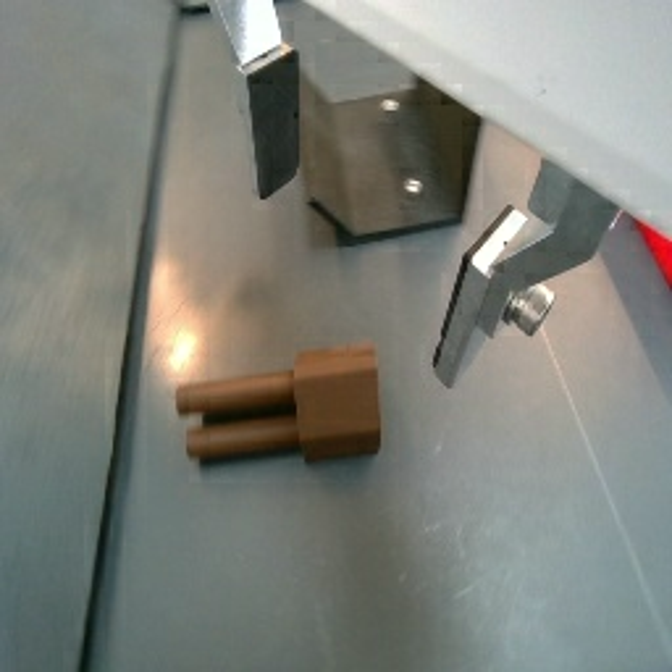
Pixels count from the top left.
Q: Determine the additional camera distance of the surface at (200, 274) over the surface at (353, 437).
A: 7.9 cm
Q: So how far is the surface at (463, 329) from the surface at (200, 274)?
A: 21.0 cm
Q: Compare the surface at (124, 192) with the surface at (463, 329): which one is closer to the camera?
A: the surface at (463, 329)
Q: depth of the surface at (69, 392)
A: 21.5 cm
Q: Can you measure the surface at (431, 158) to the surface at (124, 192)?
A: 22.4 cm
